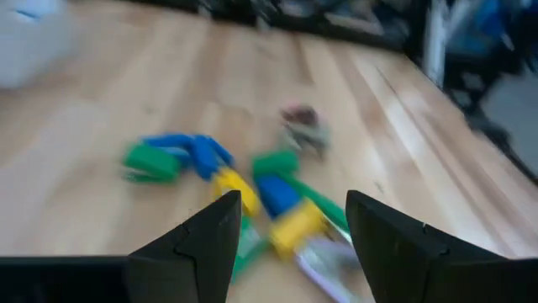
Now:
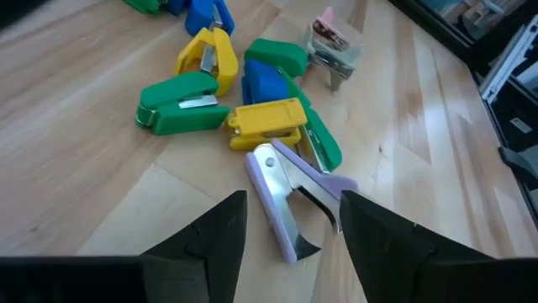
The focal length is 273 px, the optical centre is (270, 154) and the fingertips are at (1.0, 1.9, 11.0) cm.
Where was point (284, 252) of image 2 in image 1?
out of view
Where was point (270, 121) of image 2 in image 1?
[300, 228]
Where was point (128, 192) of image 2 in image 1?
out of view
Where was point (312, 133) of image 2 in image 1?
[329, 214]
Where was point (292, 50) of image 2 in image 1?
[283, 156]
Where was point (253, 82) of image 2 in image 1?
[270, 199]
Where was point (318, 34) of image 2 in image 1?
[289, 121]
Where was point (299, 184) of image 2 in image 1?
[341, 263]
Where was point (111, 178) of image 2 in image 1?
out of view
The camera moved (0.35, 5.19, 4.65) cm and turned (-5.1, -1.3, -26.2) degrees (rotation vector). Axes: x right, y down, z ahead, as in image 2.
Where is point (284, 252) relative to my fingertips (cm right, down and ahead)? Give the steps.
Match in image 1: out of view, so can't triangulate
Estimated depth ≈ 11.4 cm
Right of the camera = (x - centre x) × depth / focal length = (284 - 270) × 11.4 / 273 = 0.6 cm
Down from the camera = (y - centre y) × depth / focal length = (252 - 154) × 11.4 / 273 = 4.1 cm
Offset = (right, down, depth) - fingertips = (0.6, 4.1, 11.4) - (1.0, 1.9, 11.0) = (-0.4, 2.2, 0.4) cm
Would the fingertips close on that exact spot? no
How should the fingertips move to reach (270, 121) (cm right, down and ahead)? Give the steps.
Match in image 1: (300, 228)
Lens distortion: small
Without the rotation = (300, 228) rotated by (5.1, 1.3, 26.2) degrees = (276, 210)
Parallax in y = 210 - 121 = 89 px
Pixels from centre = 210 - 154 = 56 px
Depth = (focal length × move down - pixels from centre × move ahead) / parallax = (273 × 5.19 - 56 × 4.65) / 89 = (1416.87 - 260.4) / 89 = 1156.47 / 89 = 13.0 cm
Right of the camera = (x - centre x) × depth / focal length = (270 - 270) × 13.0 / 273 = 0.0 cm
Down from the camera = (y - centre y) × depth / focal length = (121 - 154) × 13.0 / 273 = -1.6 cm
Offset = (right, down, depth) - fingertips = (0.0, -1.6, 13.0) - (1.0, 1.9, 11.0) = (-1.0, -3.5, 2.0) cm
Would the fingertips close on that exact spot? no
